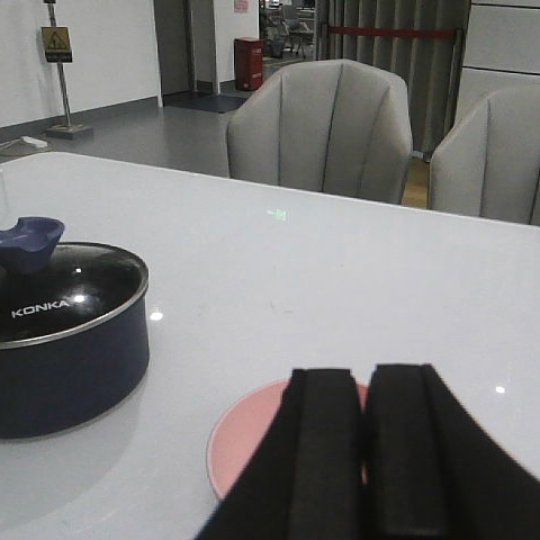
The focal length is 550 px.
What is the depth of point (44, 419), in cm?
40.6
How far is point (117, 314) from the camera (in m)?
0.414
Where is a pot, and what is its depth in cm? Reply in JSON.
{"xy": [69, 308], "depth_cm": 40.4}
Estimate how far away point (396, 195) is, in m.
1.350
